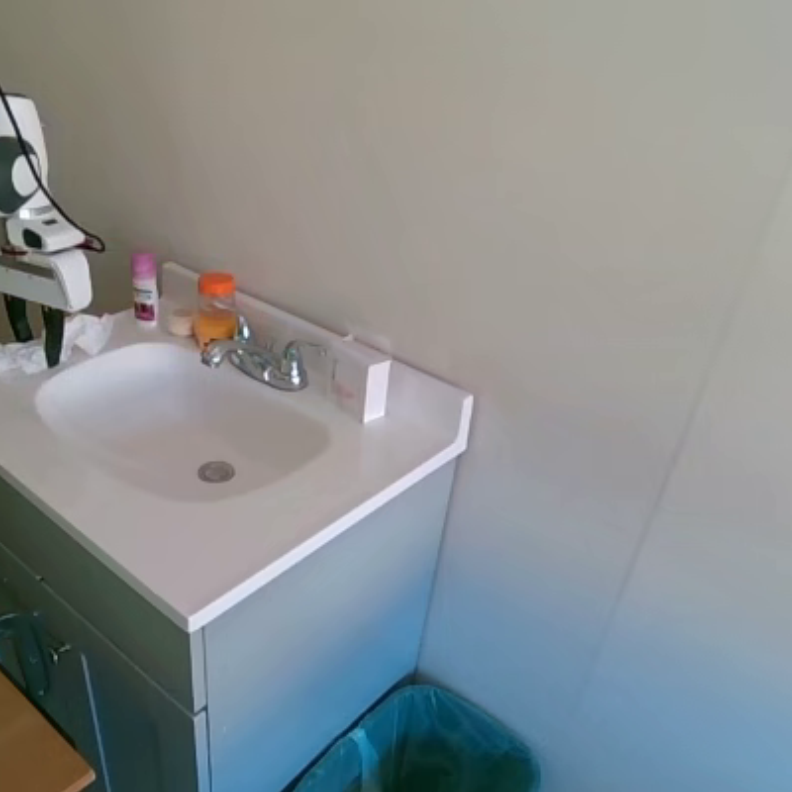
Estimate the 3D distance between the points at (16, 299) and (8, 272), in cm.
4.5
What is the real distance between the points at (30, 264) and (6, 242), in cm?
4.1
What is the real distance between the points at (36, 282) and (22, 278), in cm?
2.8
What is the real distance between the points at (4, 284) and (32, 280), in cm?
6.3
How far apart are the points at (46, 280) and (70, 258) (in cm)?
4.8
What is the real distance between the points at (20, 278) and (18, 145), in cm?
19.5
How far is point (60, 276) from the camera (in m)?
0.984
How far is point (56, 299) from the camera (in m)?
1.015
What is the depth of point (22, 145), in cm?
89.6
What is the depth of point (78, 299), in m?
1.010
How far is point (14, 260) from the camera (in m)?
1.033
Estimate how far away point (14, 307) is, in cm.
108.4
